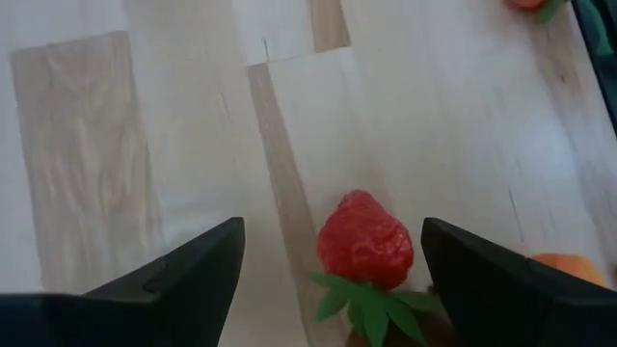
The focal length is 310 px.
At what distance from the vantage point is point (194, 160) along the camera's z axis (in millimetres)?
118

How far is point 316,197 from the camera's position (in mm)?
118

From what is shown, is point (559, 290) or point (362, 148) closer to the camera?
point (559, 290)

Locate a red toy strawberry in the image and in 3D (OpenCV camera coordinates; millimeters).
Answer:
(365, 242), at (16, 19, 91)

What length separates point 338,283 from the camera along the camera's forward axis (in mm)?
93

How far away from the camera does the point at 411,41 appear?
0.13 m

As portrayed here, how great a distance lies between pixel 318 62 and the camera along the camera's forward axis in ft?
0.41

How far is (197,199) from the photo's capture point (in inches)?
4.59

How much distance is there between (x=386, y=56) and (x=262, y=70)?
5.0 centimetres

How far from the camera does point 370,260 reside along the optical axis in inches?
3.54

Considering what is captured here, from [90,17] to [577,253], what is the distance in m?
0.21

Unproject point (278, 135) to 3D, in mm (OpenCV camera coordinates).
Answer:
(-12, -16, 120)

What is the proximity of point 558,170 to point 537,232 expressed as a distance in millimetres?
27

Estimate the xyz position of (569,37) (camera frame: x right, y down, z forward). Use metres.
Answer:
(0.108, -0.058, 0.128)

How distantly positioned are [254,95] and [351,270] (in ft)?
0.24

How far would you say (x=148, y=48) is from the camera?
12.2 cm
